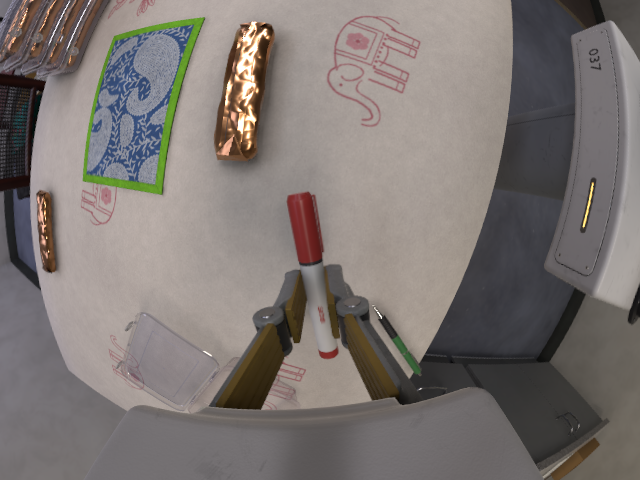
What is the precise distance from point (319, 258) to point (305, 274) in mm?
15

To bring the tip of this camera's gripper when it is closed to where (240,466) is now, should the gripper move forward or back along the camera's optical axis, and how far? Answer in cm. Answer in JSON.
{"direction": "back", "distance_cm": 13.7}

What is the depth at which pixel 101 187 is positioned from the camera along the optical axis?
8.83 inches

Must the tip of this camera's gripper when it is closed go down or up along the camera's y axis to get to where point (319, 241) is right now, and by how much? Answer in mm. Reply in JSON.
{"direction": "up", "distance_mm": 35}

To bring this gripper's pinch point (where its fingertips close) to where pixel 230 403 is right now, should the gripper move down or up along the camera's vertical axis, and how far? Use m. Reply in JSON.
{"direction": "down", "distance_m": 0.021}

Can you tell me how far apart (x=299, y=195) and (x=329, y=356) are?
0.13m

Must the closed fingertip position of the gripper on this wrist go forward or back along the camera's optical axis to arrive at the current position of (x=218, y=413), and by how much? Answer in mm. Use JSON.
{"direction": "back", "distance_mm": 118}

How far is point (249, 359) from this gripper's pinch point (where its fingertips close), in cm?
8.4

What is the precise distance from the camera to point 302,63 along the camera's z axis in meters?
0.19

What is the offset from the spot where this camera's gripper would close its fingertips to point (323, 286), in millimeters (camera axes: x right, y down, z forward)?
(6, -3, 6)

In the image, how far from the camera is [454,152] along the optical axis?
0.700 feet

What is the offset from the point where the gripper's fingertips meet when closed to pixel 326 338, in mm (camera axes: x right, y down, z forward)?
(9, 42, 16)

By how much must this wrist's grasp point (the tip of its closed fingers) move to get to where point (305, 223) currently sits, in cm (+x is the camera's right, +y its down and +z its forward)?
(-0.6, -4.7, -0.8)

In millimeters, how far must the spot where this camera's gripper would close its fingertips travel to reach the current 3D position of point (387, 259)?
104

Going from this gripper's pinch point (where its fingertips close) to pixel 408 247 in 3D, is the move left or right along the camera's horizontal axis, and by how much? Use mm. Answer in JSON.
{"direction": "right", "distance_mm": 93}

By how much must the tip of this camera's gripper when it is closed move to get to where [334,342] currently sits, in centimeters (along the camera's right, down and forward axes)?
(1.5, 4.7, 2.1)

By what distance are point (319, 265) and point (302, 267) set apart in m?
0.01

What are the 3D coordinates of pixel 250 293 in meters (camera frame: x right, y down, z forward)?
(-0.075, 0.058, 0.255)

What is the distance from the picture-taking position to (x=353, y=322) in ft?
0.35

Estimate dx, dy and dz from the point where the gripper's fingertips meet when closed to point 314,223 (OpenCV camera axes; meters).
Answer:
(0.000, -0.047, -0.005)
